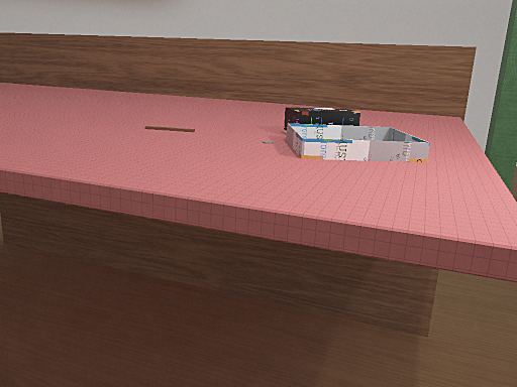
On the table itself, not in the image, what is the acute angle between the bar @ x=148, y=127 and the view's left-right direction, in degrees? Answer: roughly 9°
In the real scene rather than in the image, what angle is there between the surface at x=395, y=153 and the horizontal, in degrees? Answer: roughly 90°
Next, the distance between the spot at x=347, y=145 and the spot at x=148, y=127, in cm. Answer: roughly 39.7 centimeters
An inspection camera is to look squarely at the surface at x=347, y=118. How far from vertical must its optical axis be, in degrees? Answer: roughly 90°
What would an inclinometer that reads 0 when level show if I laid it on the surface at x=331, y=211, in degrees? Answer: roughly 0°
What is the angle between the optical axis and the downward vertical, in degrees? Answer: roughly 74°
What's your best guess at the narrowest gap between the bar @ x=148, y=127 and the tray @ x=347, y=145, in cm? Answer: roughly 17.6 centimeters
